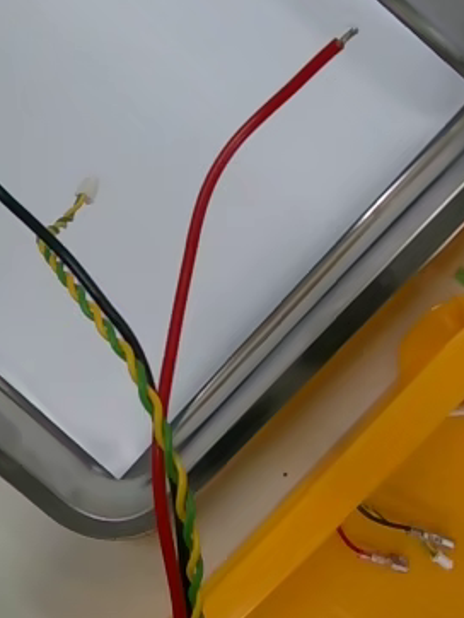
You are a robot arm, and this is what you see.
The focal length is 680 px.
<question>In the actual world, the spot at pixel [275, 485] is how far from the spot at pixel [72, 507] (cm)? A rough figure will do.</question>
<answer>9 cm</answer>
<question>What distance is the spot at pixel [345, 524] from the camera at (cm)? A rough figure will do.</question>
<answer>29 cm</answer>
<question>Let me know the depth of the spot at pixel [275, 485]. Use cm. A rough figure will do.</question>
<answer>30 cm</answer>
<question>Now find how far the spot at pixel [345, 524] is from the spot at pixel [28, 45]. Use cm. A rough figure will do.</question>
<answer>24 cm</answer>
